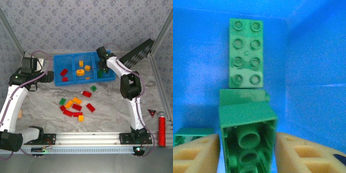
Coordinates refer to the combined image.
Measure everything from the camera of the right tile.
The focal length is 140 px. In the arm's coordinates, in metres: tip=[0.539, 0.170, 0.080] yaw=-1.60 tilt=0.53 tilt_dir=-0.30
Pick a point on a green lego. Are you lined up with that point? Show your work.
Green lego: pixel (246, 120)
Going straight down, the gripper lands at: (247, 140)
Offset right in the image ≈ -0.002 m
Offset up in the image ≈ 0.016 m
Image right, in the arm's axes = (cos(yaw), sin(yaw)) = (cos(-1.60), sin(-1.60)) = (-0.029, -1.000)
Image up, in the arm's axes = (-sin(yaw), cos(yaw)) = (1.000, -0.029)
Move = offset right · image right + offset up · image up = -0.002 · (-0.029, -1.000) + 0.016 · (1.000, -0.029) = (0.016, 0.002) m
Goal = tip + move = (0.539, 0.170) + (0.016, 0.002) = (0.555, 0.172) m
Distance to move = √(0.016² + 0.002²) = 0.016 m
Lined up (within 0.02 m)? 0.016 < 0.02, so yes
